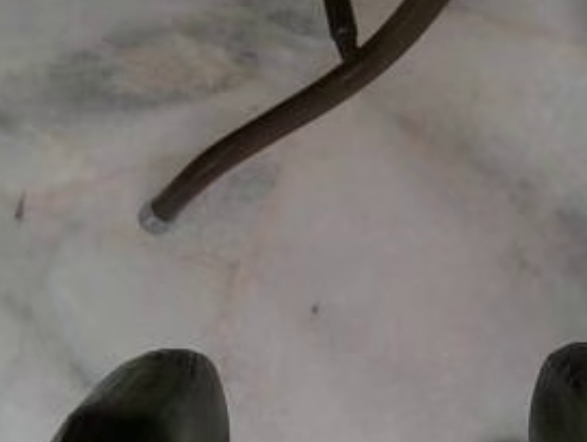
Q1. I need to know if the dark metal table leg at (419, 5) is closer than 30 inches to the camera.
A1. Yep

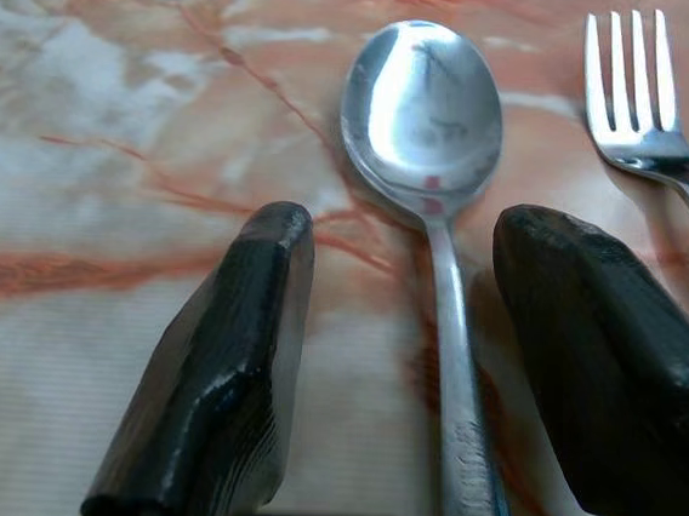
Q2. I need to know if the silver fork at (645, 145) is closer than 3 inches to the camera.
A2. Nope

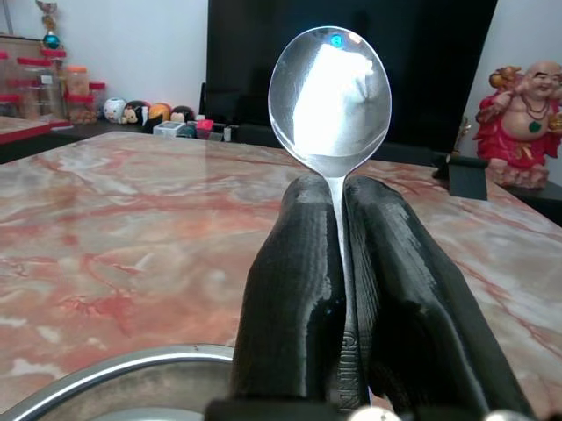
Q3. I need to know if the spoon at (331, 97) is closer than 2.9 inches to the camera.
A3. Nope

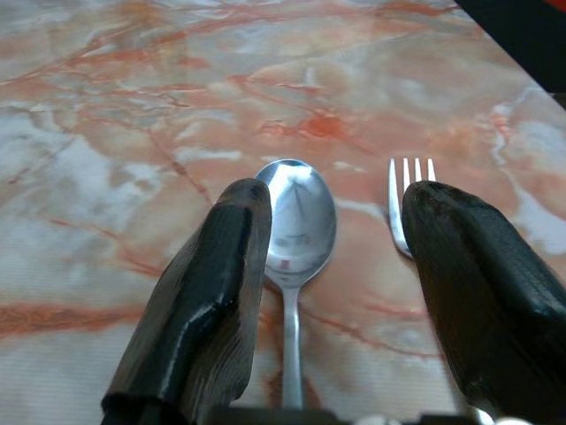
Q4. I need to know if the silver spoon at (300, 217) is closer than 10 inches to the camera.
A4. Yep

